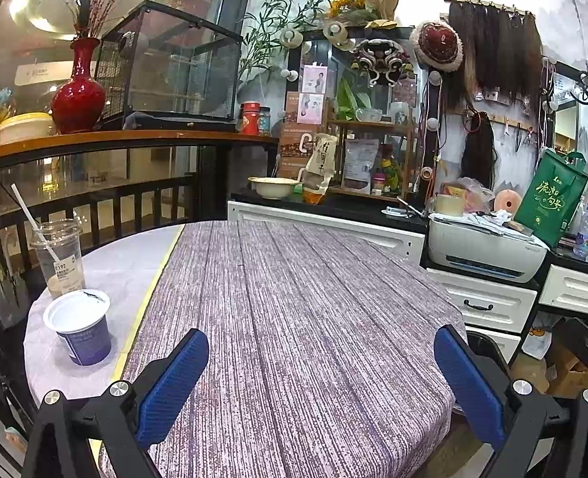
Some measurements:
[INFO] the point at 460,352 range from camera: 3 inches.
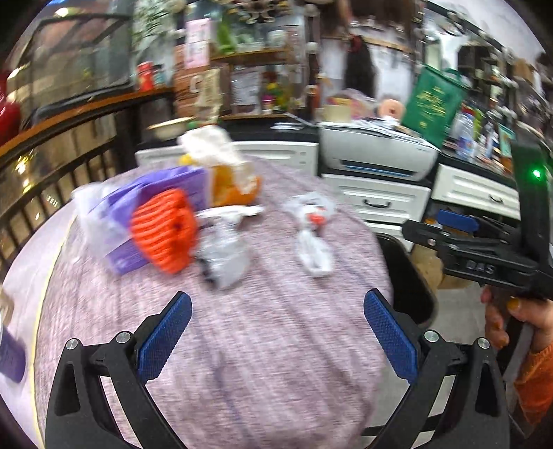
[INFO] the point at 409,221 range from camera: 6 inches.
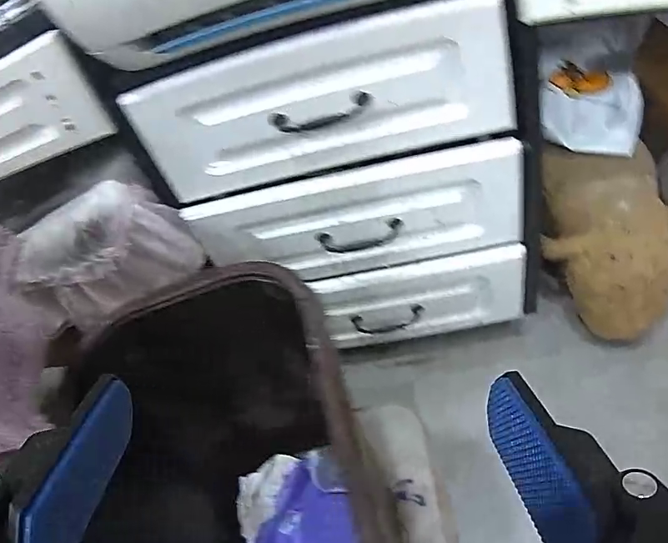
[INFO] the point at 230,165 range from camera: 24 inches.
